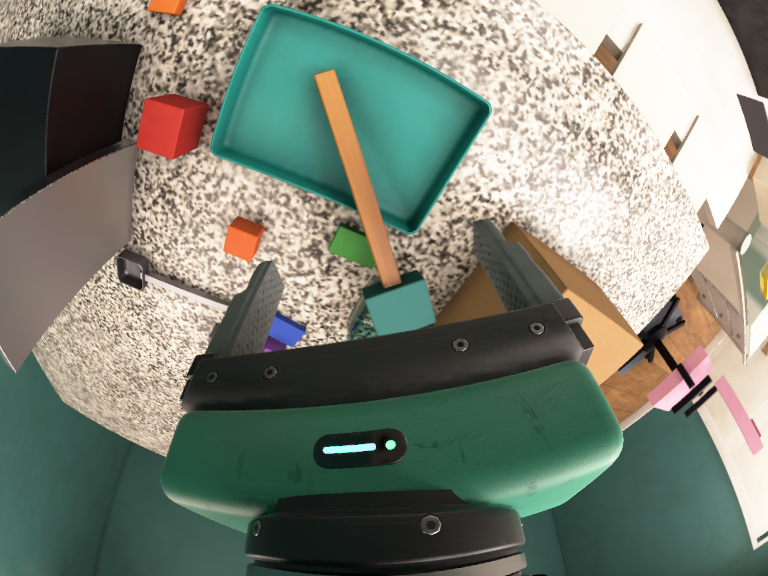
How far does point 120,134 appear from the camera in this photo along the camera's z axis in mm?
220

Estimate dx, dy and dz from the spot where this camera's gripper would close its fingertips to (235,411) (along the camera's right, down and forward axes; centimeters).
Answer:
(-3.3, 5.0, -9.6)

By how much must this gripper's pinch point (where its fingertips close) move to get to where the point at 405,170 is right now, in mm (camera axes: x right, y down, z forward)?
(27, -97, 117)

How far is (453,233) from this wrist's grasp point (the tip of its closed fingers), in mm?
189

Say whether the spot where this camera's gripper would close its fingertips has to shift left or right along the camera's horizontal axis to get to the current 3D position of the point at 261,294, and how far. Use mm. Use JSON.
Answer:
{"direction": "left", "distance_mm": 54}

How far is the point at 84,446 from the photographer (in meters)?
0.95

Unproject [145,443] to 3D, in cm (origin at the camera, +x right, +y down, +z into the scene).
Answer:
(-88.6, 57.8, 76.9)

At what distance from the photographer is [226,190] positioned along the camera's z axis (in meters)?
0.28

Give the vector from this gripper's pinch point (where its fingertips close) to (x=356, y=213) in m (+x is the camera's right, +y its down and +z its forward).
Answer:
(-0.023, -0.060, 0.146)

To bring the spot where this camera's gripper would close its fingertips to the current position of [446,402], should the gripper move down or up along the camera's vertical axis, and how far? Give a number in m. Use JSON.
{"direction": "down", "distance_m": 0.042}

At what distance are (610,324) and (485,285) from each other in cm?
14.6

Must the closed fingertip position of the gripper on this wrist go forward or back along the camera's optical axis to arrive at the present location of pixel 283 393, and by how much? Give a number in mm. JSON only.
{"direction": "back", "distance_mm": 95}

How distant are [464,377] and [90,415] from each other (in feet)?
4.58

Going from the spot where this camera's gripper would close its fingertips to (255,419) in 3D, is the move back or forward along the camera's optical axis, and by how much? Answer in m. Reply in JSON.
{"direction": "back", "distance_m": 0.101}

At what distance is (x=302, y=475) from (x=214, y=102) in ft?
1.05

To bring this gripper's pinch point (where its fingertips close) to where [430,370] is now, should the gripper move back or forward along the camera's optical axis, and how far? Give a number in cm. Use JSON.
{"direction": "back", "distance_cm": 9.6}

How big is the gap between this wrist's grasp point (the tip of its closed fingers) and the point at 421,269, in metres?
0.20

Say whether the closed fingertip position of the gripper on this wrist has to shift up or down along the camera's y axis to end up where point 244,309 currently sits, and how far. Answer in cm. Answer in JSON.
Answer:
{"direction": "down", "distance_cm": 2.8}

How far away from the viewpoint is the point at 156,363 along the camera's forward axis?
0.46 meters

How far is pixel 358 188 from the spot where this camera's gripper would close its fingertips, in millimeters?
108
